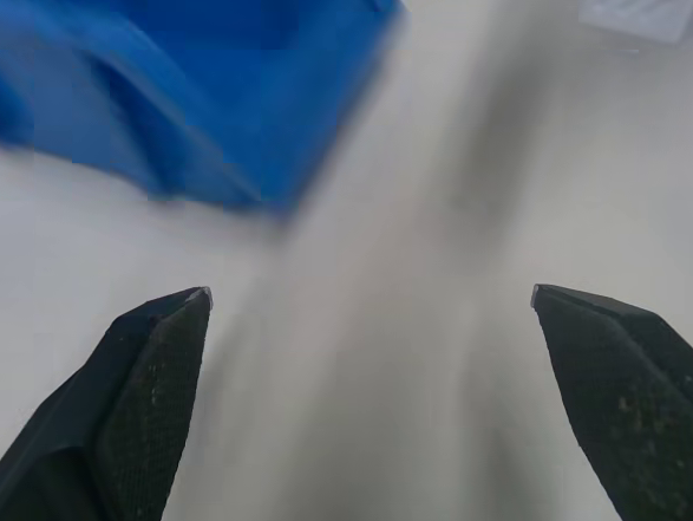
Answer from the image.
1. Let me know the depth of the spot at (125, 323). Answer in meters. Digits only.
0.074
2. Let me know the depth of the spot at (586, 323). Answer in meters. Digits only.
0.083
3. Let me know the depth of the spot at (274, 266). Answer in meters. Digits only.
0.173
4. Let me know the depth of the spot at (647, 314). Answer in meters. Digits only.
0.077
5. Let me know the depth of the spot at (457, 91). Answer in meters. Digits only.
0.228
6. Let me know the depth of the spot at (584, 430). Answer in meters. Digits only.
0.083
